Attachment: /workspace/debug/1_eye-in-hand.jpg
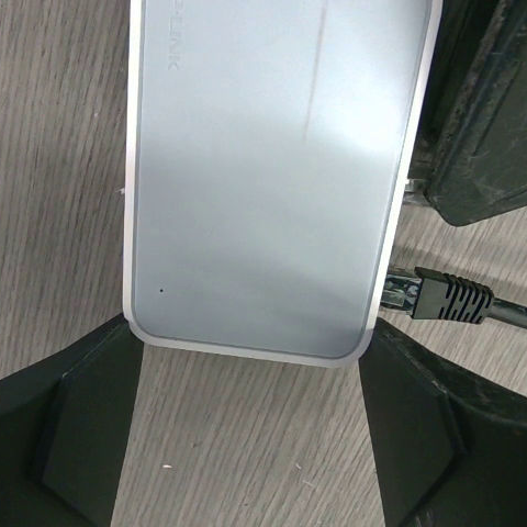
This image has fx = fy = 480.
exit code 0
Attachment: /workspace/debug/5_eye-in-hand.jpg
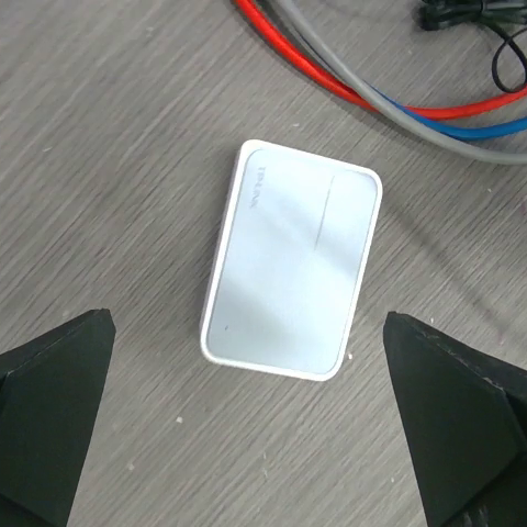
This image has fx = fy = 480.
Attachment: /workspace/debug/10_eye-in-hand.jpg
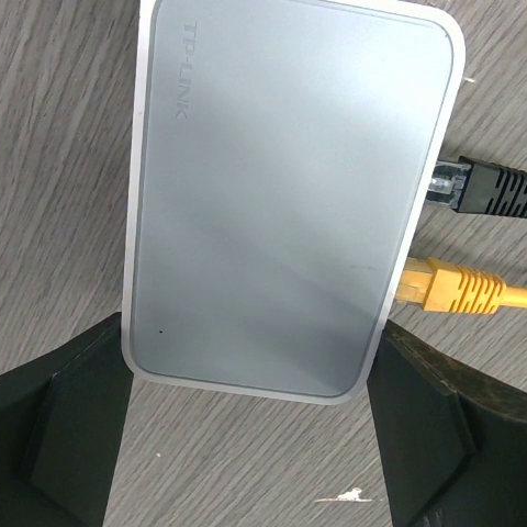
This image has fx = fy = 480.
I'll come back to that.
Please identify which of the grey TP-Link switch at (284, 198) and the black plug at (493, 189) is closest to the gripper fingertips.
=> The grey TP-Link switch
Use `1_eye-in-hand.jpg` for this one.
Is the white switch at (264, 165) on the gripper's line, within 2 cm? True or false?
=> False
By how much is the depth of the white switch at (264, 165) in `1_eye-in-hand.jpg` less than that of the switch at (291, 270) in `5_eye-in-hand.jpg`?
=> 10.4 cm
